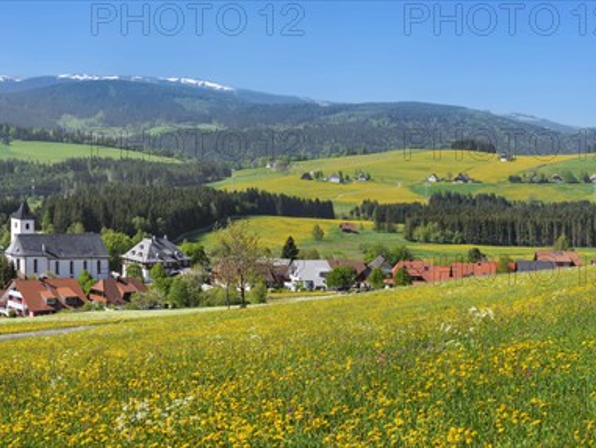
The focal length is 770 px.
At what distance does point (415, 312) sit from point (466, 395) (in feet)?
55.7

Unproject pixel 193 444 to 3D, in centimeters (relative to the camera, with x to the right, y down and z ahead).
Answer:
(-159, 333, 1159)

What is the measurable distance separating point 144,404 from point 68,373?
6.88m

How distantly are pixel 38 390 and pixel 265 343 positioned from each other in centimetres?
784

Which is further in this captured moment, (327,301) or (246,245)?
(246,245)

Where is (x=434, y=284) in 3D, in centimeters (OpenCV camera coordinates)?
(844, 376, 4874)

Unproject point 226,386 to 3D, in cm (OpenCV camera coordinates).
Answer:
(-147, 331, 1570)

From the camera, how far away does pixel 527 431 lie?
10801mm

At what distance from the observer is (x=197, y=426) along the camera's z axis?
1224 cm

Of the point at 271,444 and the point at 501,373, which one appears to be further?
the point at 501,373

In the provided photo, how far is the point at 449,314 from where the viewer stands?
2645cm

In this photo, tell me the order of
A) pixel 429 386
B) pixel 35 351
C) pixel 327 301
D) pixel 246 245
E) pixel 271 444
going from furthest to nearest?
1. pixel 246 245
2. pixel 327 301
3. pixel 35 351
4. pixel 429 386
5. pixel 271 444

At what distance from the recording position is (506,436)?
10.8 meters

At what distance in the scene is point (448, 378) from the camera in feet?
47.3

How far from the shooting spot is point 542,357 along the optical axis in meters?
15.2

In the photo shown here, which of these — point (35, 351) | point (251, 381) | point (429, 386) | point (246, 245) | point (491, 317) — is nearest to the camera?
point (429, 386)

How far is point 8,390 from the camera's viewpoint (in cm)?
1728

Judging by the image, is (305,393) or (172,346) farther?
(172,346)

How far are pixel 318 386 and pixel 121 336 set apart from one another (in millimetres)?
20200

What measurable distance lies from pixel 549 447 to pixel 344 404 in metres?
4.01

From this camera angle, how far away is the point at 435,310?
29.7 meters

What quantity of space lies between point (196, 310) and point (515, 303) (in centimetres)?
3698

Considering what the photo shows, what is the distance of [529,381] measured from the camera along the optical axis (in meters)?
13.7
